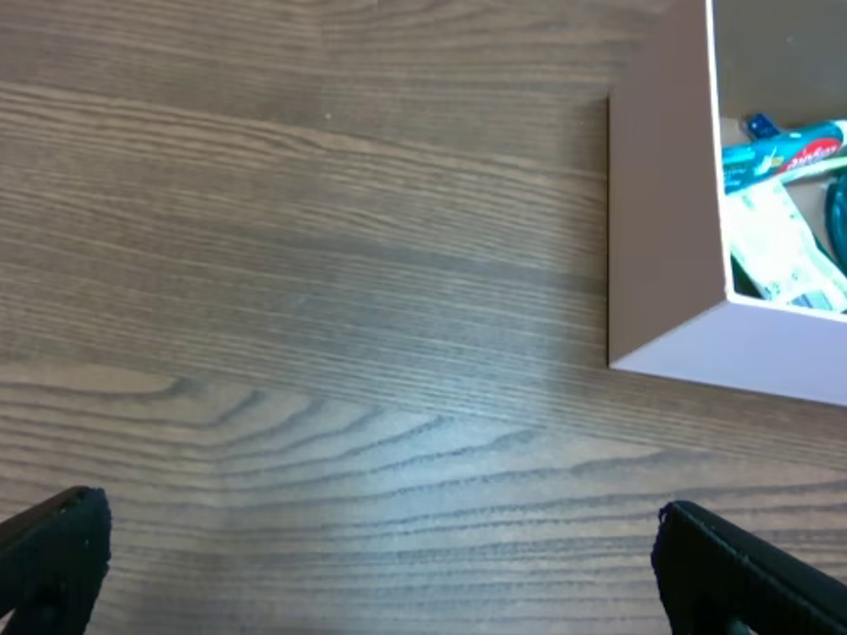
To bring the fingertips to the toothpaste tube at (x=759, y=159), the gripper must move 20.2 centimeters to the right, 1.6 centimeters up and 23.8 centimeters forward.
